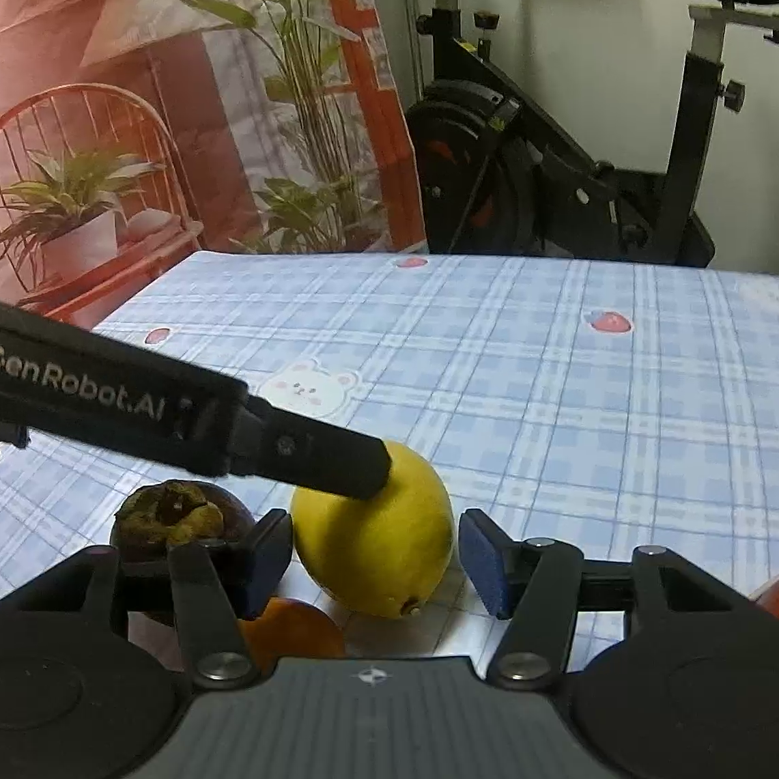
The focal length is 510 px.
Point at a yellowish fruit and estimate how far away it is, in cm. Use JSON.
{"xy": [381, 551], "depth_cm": 12.8}
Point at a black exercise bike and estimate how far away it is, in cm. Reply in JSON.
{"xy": [506, 185], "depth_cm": 103.5}
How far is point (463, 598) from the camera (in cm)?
17.3
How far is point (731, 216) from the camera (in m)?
0.883
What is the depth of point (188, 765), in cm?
3.8
